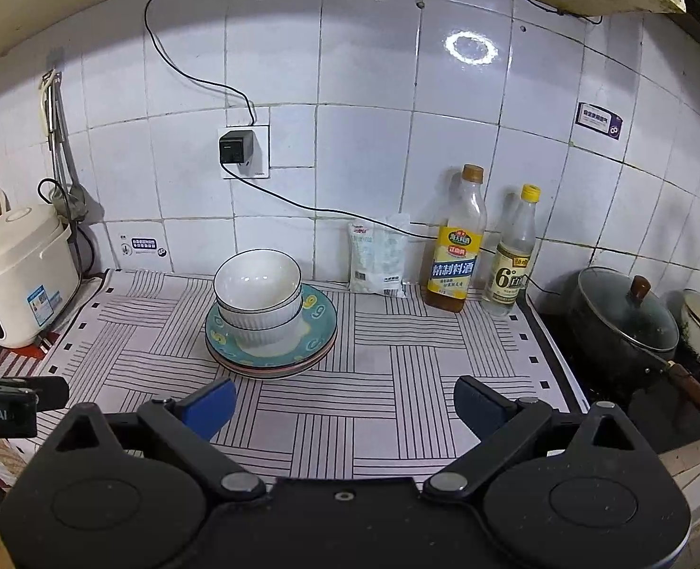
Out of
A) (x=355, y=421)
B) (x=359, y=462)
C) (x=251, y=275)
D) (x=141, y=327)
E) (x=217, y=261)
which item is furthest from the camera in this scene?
(x=217, y=261)

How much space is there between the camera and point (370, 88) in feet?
1.577

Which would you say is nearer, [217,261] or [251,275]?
[251,275]

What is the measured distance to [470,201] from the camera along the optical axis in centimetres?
52.0

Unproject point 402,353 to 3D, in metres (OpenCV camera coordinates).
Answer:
(0.079, 0.103, 0.516)

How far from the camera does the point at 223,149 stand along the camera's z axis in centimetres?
45.8

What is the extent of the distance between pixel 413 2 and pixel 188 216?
0.534 m

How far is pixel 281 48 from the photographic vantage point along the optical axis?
1.454ft

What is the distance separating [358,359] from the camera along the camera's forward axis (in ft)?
1.642

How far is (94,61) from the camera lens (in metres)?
0.410

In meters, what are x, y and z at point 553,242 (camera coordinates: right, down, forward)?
(0.407, -0.087, 0.617)

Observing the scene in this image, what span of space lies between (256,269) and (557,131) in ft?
1.804

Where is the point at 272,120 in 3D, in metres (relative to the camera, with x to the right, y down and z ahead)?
(-0.122, -0.262, 0.507)

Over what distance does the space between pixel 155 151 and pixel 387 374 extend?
1.767 ft

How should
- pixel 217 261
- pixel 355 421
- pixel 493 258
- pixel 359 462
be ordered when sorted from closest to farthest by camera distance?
1. pixel 359 462
2. pixel 355 421
3. pixel 493 258
4. pixel 217 261

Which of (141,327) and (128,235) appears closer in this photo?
(141,327)

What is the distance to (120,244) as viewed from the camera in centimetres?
62.2

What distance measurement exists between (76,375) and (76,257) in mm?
293

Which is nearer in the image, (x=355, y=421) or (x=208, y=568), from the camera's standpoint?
(x=208, y=568)

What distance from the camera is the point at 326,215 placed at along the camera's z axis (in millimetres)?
601

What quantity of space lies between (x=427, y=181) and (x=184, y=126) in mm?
421

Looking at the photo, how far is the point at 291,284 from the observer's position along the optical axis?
462mm

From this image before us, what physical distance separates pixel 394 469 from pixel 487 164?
48.6cm
